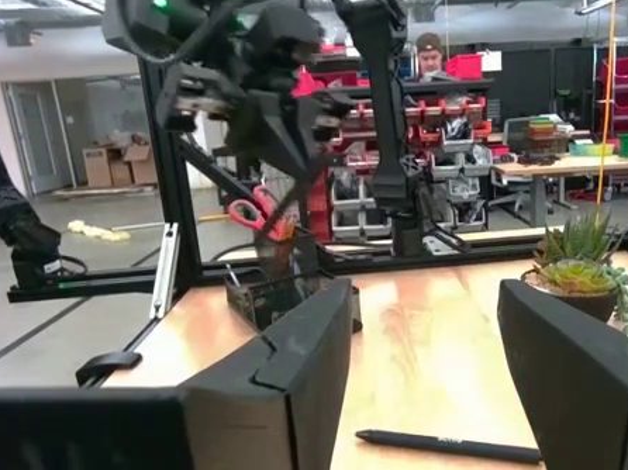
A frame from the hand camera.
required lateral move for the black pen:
right
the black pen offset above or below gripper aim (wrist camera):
down: 0.224 m
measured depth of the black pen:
0.345 m
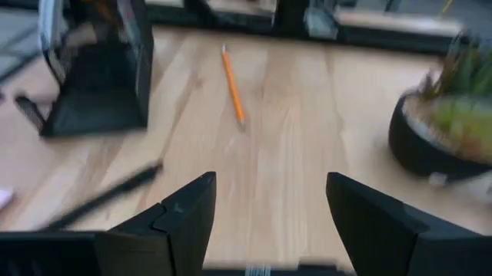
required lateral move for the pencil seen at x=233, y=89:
left
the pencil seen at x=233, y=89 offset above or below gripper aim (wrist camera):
up: 0.003 m
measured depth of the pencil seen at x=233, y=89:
0.324 m
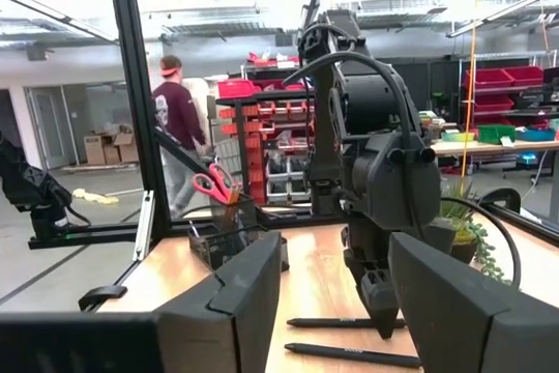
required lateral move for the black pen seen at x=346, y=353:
right
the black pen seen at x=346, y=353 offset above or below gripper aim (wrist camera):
down: 0.224 m
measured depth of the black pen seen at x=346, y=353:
0.342 m
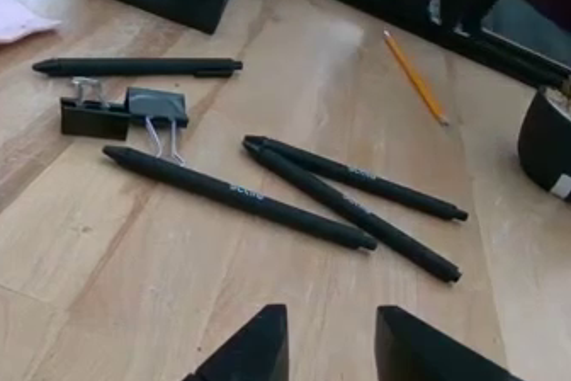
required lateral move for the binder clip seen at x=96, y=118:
left
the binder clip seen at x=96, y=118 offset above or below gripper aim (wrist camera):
up: 0.013 m
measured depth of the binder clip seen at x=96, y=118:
0.276 m
